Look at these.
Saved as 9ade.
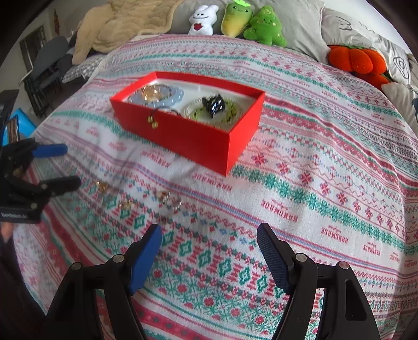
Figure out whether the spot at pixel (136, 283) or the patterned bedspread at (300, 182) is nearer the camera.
The spot at pixel (136, 283)
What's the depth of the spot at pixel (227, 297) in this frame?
0.100 metres
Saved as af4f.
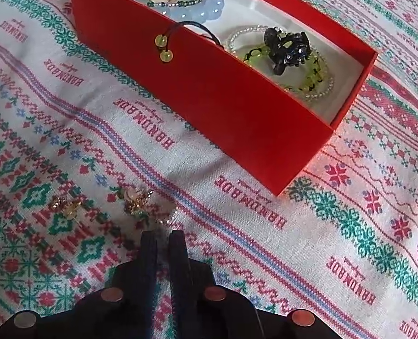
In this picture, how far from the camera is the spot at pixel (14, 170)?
0.123 metres
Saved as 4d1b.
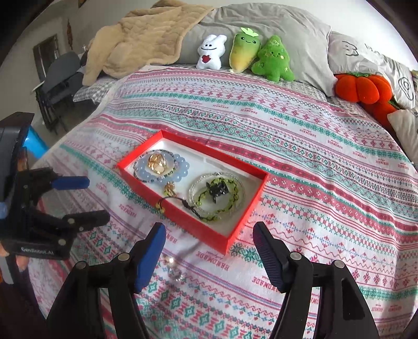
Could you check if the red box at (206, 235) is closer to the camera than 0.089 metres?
No
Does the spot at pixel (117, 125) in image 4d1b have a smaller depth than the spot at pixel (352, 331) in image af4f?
No
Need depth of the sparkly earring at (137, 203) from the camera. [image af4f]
0.132 metres
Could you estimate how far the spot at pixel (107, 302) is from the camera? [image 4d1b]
0.124 metres
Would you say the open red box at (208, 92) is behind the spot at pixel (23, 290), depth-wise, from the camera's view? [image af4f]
Yes
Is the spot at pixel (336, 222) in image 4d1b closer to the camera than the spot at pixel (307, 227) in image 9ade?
No
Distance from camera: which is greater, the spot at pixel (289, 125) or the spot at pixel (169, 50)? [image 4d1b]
The spot at pixel (169, 50)
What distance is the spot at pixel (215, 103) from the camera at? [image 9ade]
0.150 metres
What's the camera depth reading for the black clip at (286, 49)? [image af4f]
0.133 metres
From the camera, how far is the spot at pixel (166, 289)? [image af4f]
0.112 metres
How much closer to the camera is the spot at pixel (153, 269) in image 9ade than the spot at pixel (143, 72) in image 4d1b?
0.405 metres
